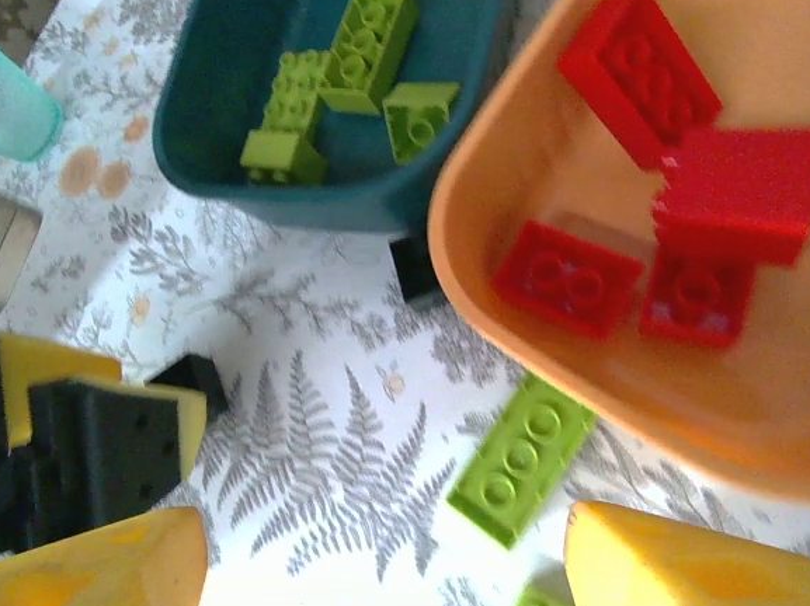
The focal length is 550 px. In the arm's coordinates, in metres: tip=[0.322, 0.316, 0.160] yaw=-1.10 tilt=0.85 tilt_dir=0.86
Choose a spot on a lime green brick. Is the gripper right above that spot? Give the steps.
Lime green brick: at (525, 453)
Spot straight below the gripper: (521, 520)
Offset right in the image: about 0.004 m
Offset up in the image: about 0.025 m
Image right, in the arm's axes = (cos(yaw), sin(yaw)) = (cos(-1.10), sin(-1.10)) = (0.454, -0.891)
Image up, in the arm's axes = (-sin(yaw), cos(yaw)) = (0.891, 0.454)
Move = offset right * image right + offset up * image up = 0.004 * (0.454, -0.891) + 0.025 * (0.891, 0.454) = (0.024, 0.008) m
Goal = tip + move = (0.322, 0.316) + (0.024, 0.008) = (0.346, 0.324) m
Distance to move = sqrt(0.024^2 + 0.008^2) = 0.025 m
Lined up (within 0.02 m)? 0.025 >= 0.02, so no
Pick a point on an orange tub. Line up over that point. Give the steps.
Orange tub: at (737, 411)
Spot straight below the gripper: (521, 520)
Offset right in the image: about 0.079 m
Offset up in the image: about 0.035 m
Image right, in the arm's axes = (cos(yaw), sin(yaw)) = (cos(-1.10), sin(-1.10)) = (0.454, -0.891)
Image up, in the arm's axes = (-sin(yaw), cos(yaw)) = (0.891, 0.454)
Move = offset right * image right + offset up * image up = 0.079 * (0.454, -0.891) + 0.035 * (0.891, 0.454) = (0.067, -0.054) m
Goal = tip + move = (0.322, 0.316) + (0.067, -0.054) = (0.389, 0.262) m
Distance to move = sqrt(0.067^2 + (-0.054)^2) = 0.086 m
Lined up already (within 0.02 m)? 0.086 >= 0.02, so no
